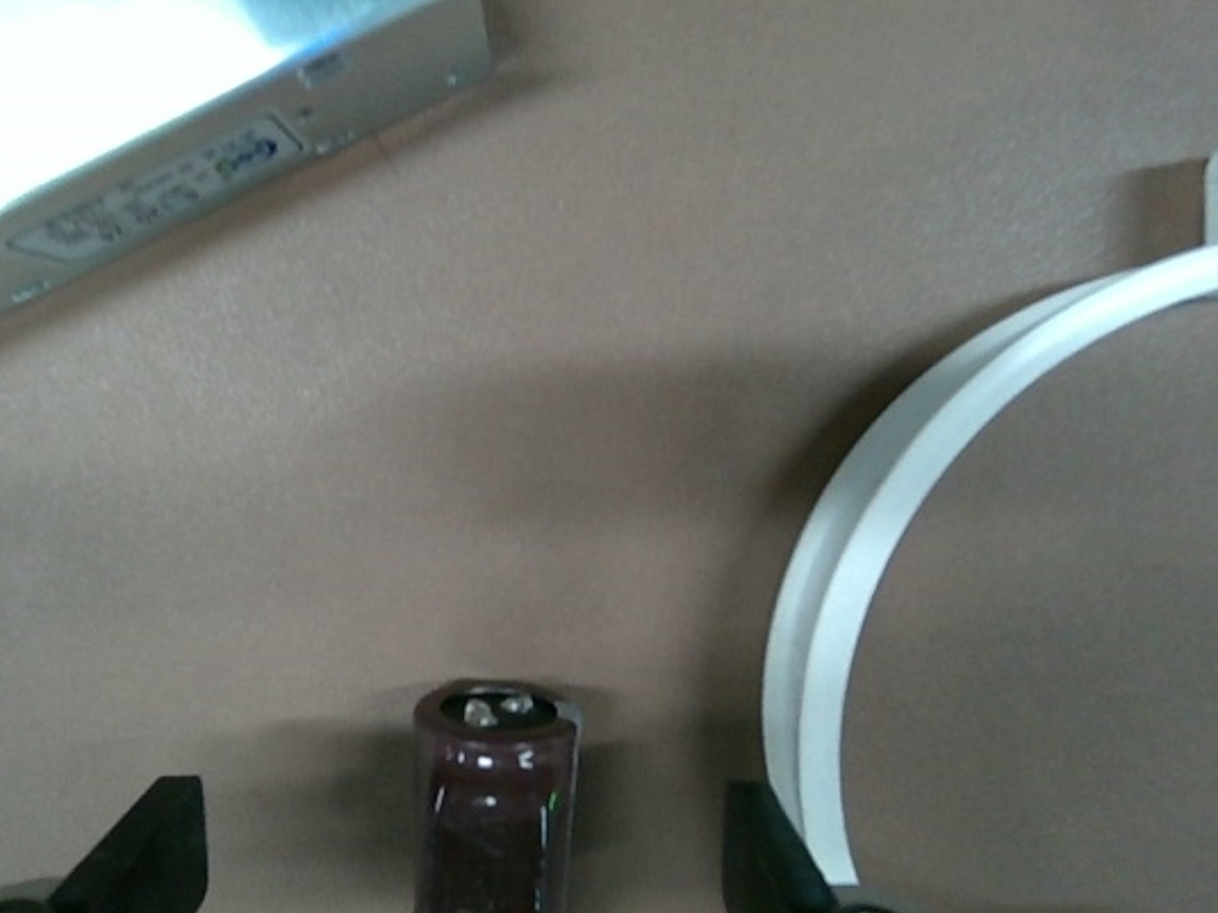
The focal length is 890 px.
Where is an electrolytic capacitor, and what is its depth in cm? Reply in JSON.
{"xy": [492, 850], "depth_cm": 15.1}
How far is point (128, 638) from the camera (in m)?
0.174
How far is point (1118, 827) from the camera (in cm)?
17.3
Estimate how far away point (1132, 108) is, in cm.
15.8
